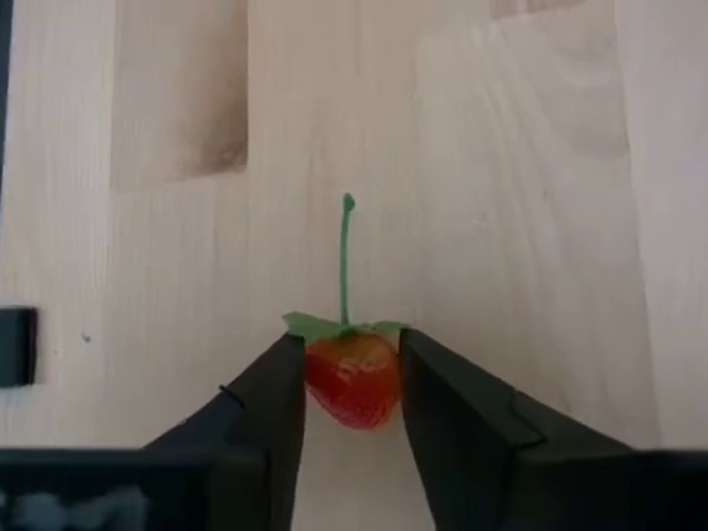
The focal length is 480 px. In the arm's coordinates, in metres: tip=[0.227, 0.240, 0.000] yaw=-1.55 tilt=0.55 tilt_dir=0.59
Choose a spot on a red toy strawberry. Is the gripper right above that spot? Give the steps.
Red toy strawberry: at (351, 387)
Spot straight below the gripper: (350, 348)
Gap right in the picture ≈ 0.001 m
Gap up in the picture ≈ -0.008 m
Picture right, in the arm's axes = (cos(yaw), sin(yaw)) = (cos(-1.55), sin(-1.55)) = (0.021, -1.000)
Picture up, in the arm's axes = (-sin(yaw), cos(yaw)) = (1.000, 0.021)
Move = gap right × picture right + gap up × picture up = 0.001 × (0.021, -1.000) + (-0.008) × (1.000, 0.021) = (-0.008, -0.001) m
Goal = tip + move = (0.227, 0.240) + (-0.008, -0.001) = (0.219, 0.239) m
Distance to move = √((-0.008)² + (-0.001)²) = 0.008 m
Lined up (within 0.02 m)? 0.008 < 0.02, so yes
